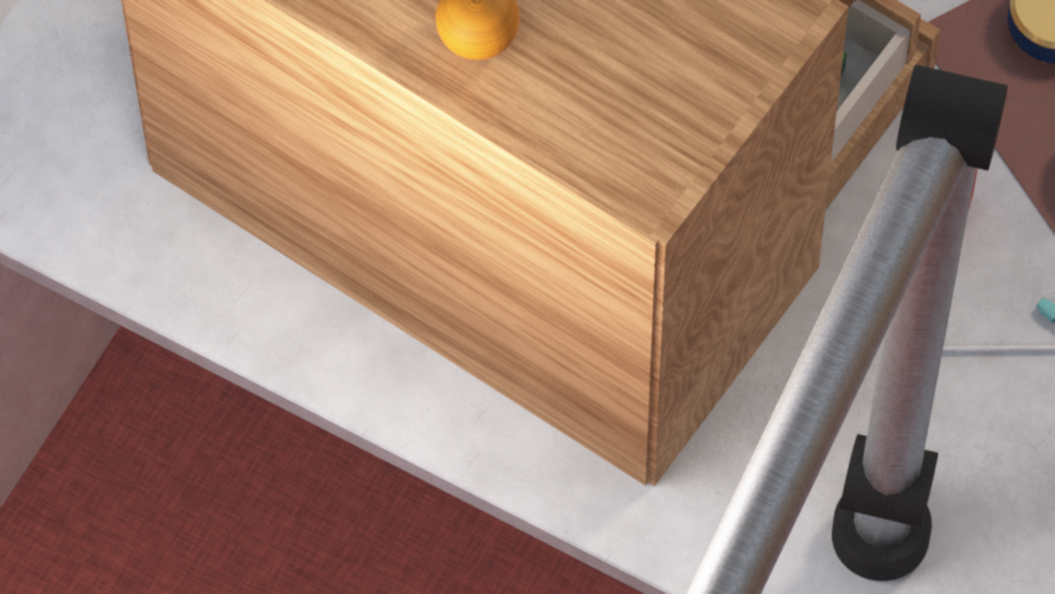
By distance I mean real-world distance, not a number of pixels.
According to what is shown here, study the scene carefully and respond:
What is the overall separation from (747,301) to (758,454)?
54.7 centimetres

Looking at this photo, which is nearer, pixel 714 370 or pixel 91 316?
pixel 714 370

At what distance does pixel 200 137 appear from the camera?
383.8 centimetres

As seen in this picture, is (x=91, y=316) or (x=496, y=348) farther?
(x=91, y=316)

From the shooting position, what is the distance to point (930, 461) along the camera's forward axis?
369.3 centimetres

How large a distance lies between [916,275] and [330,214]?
590 mm

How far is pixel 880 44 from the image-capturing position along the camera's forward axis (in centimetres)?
387.7

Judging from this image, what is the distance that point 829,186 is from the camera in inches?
153.45

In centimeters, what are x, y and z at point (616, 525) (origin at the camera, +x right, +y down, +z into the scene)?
(7.3, 18.6, 382.6)

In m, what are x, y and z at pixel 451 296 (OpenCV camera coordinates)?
(-0.061, 0.000, 3.775)

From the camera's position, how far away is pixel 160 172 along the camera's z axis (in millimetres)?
3960

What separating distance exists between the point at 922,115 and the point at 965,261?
0.707 m

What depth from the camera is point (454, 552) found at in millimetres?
4618

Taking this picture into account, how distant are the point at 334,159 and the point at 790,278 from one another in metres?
0.411

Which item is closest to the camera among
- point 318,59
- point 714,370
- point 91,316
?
point 318,59

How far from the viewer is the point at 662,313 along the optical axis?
139.65 inches

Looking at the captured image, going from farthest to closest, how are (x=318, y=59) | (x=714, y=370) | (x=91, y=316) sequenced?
(x=91, y=316), (x=714, y=370), (x=318, y=59)

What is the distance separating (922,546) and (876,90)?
37.8 centimetres

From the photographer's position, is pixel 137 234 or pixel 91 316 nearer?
pixel 137 234

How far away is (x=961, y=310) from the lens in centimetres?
390.8

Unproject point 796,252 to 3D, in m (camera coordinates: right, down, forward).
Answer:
(0.218, -0.036, 3.825)

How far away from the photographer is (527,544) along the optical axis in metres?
4.621

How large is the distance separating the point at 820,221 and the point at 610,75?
392 millimetres
